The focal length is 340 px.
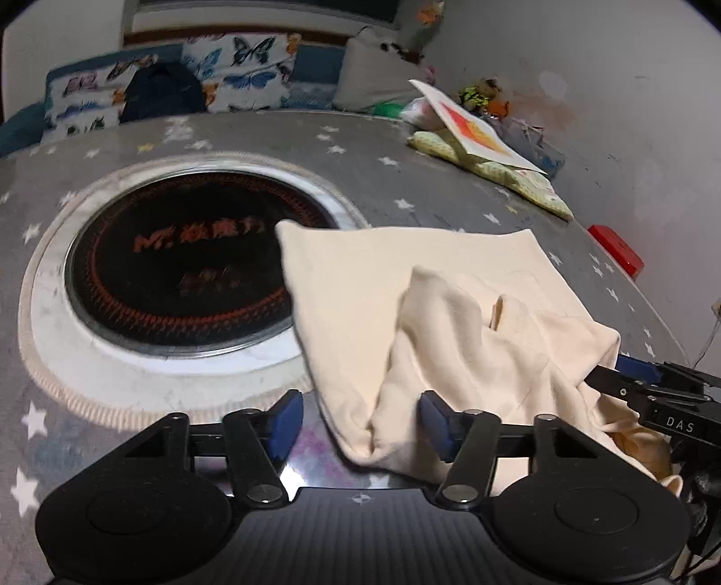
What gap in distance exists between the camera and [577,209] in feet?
4.67

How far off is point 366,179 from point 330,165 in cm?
4.7

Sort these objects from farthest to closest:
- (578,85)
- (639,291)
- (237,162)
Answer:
(578,85) → (639,291) → (237,162)

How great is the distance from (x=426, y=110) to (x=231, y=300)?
59.6 centimetres

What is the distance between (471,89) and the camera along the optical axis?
168.1 centimetres

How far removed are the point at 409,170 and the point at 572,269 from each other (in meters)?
0.26

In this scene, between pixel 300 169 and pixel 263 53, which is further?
pixel 263 53

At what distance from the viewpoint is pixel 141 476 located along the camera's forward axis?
56 millimetres

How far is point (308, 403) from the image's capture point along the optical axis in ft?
0.56

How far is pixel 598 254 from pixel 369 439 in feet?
1.67

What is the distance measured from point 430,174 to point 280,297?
0.31 metres

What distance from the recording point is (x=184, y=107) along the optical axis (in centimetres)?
105.8

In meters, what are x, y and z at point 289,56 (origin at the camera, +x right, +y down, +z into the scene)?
(-0.386, -1.362, 1.337)

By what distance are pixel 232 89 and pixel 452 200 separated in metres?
1.51

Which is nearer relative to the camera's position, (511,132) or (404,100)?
(511,132)

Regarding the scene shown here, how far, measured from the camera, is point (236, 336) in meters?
0.19

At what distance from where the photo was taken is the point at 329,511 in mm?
56

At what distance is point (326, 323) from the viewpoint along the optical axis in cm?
20.9

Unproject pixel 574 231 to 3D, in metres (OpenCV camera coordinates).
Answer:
(0.356, -0.140, 0.470)

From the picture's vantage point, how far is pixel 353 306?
8.79 inches

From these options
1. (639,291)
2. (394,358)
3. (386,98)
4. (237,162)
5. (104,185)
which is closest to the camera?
(394,358)

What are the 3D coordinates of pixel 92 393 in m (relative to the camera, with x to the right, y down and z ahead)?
(-0.149, 0.043, 0.136)

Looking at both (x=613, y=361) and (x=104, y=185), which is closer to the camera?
(x=613, y=361)
